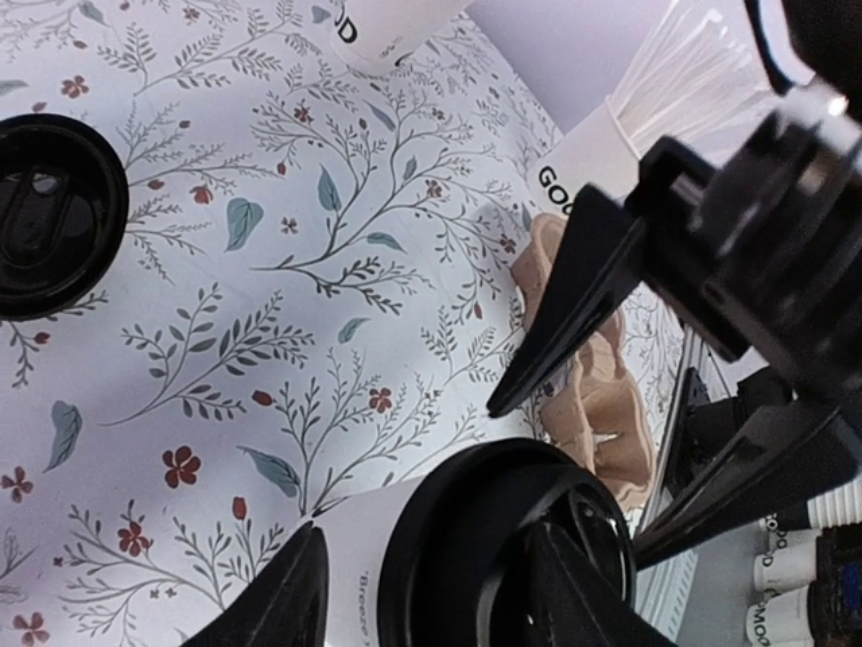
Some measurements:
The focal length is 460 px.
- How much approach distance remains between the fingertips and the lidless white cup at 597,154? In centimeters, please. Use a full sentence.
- Along the gripper's pointing direction, the lidless white cup at 597,154 lies ahead of the fingertips by 31.0 centimeters.
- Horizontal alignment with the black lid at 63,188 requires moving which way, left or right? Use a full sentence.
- Aligning the TCP with the black lid at 63,188 requires a shift to the left.
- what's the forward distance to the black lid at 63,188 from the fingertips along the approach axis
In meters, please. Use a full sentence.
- The forward offset of the black lid at 63,188 from the gripper's fingertips along the approach axis is 0.096 meters.
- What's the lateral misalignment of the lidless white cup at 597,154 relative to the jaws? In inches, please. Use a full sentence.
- In the left-right direction, the lidless white cup at 597,154 is displaced from the claw by 5.5 inches to the right.
